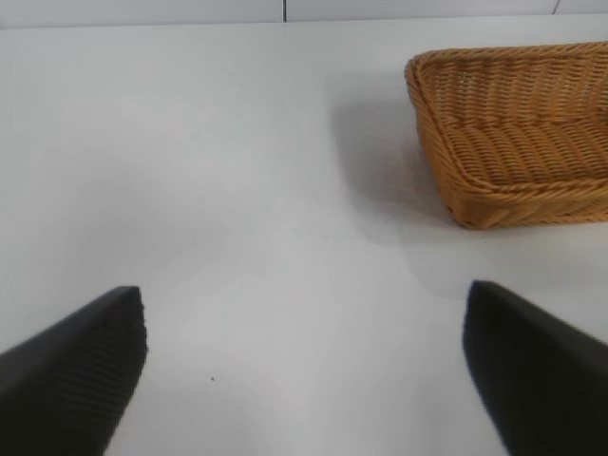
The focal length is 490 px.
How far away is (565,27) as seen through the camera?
0.687 meters

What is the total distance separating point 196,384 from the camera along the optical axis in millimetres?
352

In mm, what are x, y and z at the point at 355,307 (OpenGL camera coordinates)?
(37, -75, -399)

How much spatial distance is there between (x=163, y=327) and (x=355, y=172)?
23.7 cm

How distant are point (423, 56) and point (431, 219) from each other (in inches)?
6.37

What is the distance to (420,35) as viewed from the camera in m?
0.660

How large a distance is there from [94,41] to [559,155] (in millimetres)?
562

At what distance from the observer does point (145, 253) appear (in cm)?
42.5

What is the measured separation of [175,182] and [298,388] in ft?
0.774

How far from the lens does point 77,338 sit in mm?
91

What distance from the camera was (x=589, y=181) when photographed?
388 mm

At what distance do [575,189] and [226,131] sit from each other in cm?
33.7

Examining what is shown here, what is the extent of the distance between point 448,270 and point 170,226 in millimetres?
250

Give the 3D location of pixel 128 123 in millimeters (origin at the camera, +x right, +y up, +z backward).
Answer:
(-195, 99, -531)

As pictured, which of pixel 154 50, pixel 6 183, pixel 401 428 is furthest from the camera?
pixel 154 50

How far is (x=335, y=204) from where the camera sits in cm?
47.0

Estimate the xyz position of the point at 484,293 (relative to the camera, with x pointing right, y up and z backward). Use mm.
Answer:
(39, -18, -111)

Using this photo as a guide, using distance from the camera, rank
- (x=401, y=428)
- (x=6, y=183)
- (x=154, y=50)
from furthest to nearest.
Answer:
1. (x=154, y=50)
2. (x=6, y=183)
3. (x=401, y=428)

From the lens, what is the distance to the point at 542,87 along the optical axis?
0.523 meters

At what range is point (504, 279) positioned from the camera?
422mm

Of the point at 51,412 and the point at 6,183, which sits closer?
the point at 51,412

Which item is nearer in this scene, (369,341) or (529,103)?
(369,341)

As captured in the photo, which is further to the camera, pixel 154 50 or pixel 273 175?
pixel 154 50
